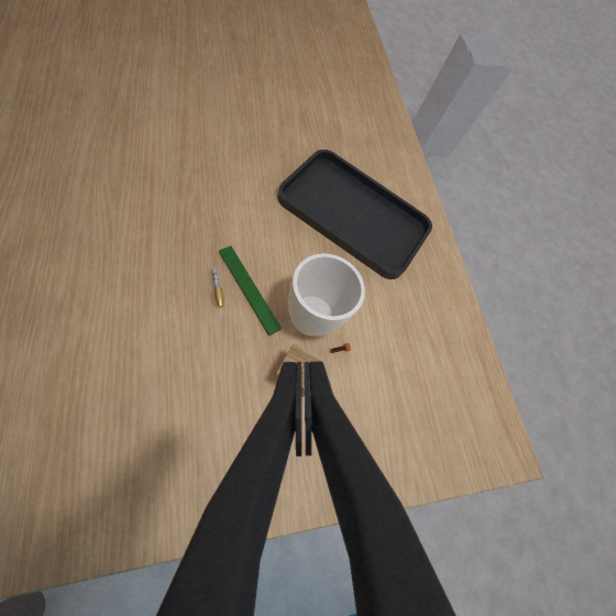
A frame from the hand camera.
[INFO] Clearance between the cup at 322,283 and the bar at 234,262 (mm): 15
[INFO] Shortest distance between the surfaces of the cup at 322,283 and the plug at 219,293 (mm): 78
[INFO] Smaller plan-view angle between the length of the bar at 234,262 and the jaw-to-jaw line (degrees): 58
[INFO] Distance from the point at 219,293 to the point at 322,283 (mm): 126
